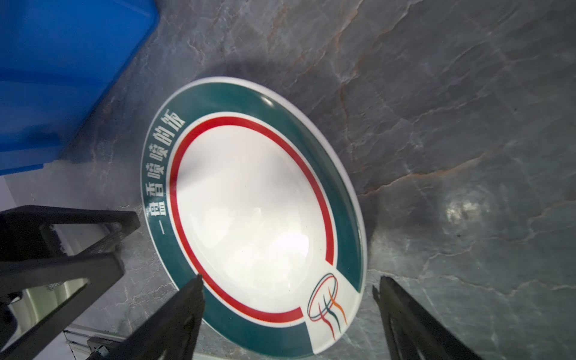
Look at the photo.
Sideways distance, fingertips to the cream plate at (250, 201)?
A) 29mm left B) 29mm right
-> A
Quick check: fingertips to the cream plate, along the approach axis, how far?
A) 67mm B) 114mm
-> A
